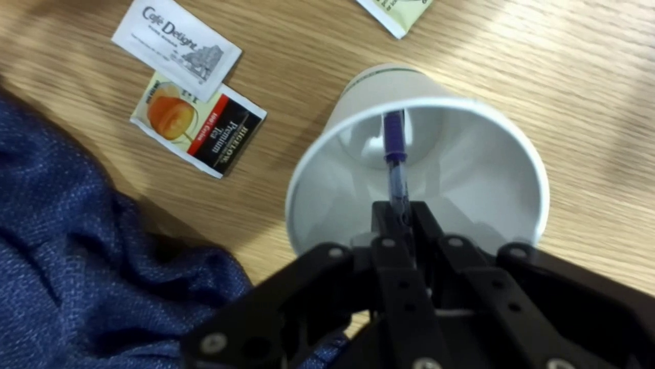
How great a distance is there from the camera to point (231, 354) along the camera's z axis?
8.1cm

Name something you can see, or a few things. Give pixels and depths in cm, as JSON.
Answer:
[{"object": "white sachet", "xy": [178, 45], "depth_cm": 19.8}, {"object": "pen", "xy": [394, 138], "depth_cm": 16.7}]

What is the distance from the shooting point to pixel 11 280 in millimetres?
222

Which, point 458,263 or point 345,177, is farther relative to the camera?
point 345,177

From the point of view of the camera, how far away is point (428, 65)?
0.201m

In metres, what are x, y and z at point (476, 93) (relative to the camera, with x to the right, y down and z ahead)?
(0.080, -0.051, 0.207)

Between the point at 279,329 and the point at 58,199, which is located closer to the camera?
the point at 279,329

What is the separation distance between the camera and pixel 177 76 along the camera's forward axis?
20.5 centimetres

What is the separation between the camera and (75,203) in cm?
22.6

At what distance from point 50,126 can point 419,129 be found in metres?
0.214

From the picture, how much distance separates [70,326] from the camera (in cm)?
19.3

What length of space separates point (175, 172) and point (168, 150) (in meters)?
0.015

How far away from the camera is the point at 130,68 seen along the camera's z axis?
207 mm

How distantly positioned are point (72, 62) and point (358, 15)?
158 millimetres

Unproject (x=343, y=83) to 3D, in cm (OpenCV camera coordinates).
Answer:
(0.7, -5.6, 20.7)

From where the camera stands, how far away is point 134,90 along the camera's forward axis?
8.40 inches

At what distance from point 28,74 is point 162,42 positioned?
0.274ft

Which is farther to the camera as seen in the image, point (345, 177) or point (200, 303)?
point (200, 303)
